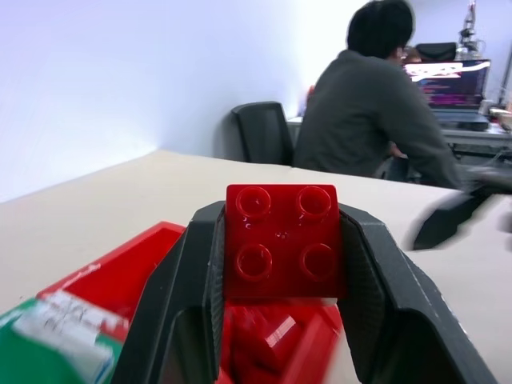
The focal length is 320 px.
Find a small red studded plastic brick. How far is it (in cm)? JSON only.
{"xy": [281, 240], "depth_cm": 8.6}
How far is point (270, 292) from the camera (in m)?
0.08
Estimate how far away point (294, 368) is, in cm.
19.6
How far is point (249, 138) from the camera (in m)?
1.12
